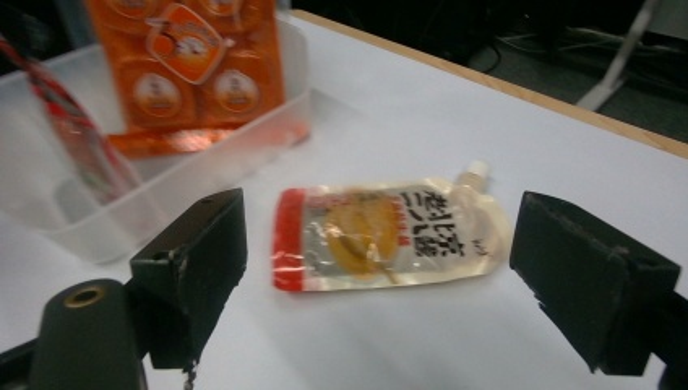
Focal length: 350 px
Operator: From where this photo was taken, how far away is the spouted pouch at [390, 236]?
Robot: 0.234 m
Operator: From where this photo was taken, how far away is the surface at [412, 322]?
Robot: 0.213 m
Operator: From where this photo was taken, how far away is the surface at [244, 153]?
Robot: 0.286 m
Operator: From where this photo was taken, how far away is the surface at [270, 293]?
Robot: 0.232 m
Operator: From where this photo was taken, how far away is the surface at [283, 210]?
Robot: 0.255 m
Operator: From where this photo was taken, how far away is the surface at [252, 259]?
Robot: 0.251 m
